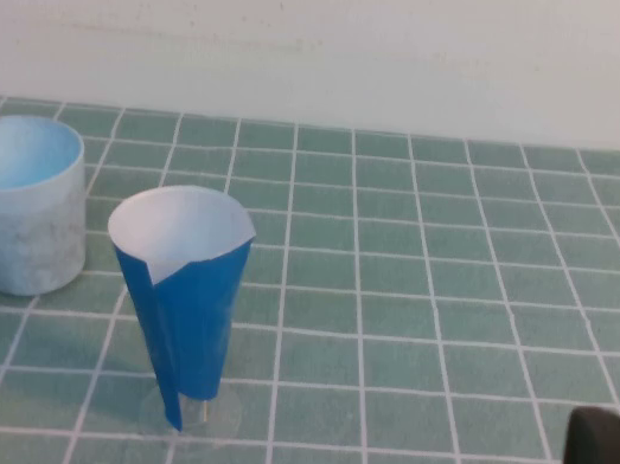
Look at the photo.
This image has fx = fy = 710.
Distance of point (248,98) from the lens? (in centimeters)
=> around 63 centimeters
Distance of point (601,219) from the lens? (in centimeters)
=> around 56 centimeters
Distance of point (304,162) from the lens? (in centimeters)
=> around 59 centimeters
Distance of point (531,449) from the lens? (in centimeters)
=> around 39 centimeters
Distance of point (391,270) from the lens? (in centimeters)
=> around 49 centimeters
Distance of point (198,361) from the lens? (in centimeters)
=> around 33 centimeters
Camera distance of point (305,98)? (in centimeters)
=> around 63 centimeters
